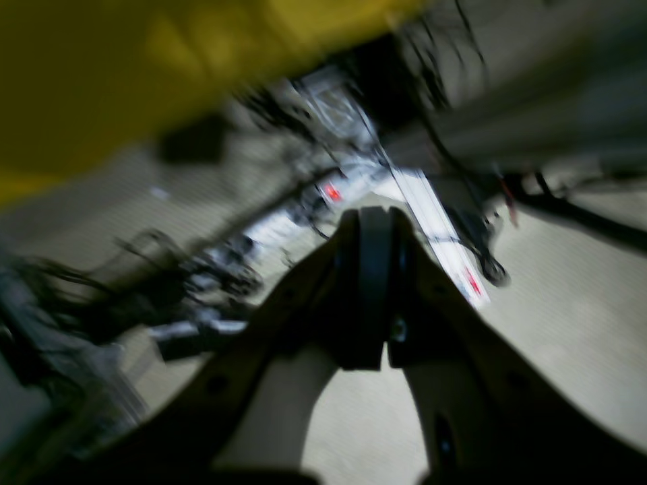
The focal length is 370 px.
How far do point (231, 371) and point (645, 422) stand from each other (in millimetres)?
1332

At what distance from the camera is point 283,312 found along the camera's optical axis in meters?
0.082

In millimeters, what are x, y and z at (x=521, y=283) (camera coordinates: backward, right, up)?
(-845, 487, -100)

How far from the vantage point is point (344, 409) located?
948 mm

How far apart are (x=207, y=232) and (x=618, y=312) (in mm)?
1029

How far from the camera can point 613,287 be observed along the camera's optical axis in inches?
32.91

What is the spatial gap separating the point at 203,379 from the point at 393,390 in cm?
96.4

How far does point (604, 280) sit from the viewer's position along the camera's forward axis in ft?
2.733

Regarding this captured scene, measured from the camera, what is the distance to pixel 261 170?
2.692ft

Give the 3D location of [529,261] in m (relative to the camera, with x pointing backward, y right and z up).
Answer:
(-0.834, 0.499, -0.047)

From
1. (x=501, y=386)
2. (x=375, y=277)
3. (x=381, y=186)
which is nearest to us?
(x=501, y=386)

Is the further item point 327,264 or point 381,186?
point 381,186

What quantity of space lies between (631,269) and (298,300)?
1072 millimetres

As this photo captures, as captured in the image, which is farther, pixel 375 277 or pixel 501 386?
pixel 375 277

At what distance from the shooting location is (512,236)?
0.825 m

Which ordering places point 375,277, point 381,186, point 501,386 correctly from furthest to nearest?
point 381,186 → point 375,277 → point 501,386

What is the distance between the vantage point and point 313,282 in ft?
0.297

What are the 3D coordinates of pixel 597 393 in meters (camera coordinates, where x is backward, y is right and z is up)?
(-0.896, 0.738, -0.408)

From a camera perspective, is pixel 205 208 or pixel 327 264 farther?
pixel 205 208

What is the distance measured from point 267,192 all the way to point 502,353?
793 mm

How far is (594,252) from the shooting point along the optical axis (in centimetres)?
82.2

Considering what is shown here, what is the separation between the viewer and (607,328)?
0.858m

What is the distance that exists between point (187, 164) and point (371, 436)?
0.817m
